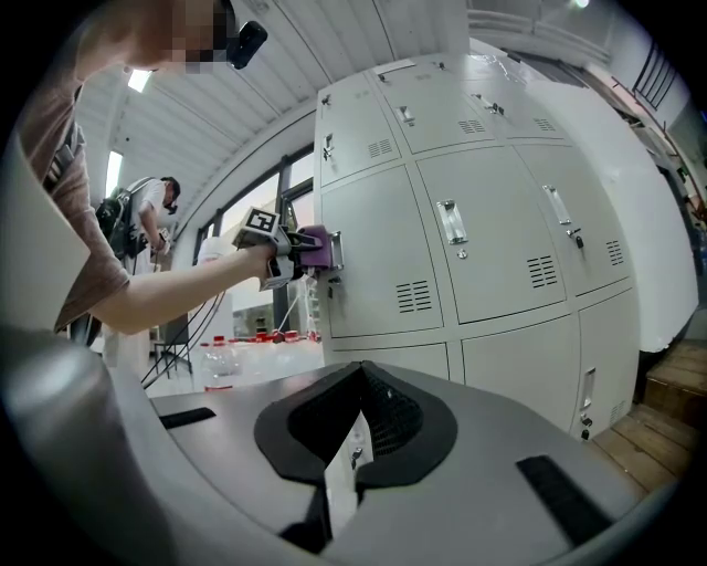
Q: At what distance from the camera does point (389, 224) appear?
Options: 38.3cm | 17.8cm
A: 38.3cm
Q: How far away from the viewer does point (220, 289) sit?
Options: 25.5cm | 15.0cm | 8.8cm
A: 25.5cm
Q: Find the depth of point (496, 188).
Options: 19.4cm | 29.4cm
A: 29.4cm
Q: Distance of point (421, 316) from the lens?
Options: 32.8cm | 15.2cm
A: 32.8cm
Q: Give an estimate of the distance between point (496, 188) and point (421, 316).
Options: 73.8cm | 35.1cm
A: 35.1cm
